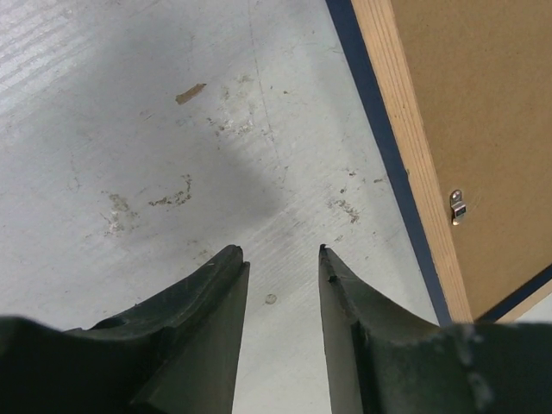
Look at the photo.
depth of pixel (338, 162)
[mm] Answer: 176 mm
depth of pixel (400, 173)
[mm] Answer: 182 mm
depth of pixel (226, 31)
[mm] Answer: 136 mm
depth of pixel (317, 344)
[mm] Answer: 223 mm
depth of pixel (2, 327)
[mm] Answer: 35 mm
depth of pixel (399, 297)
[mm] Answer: 232 mm
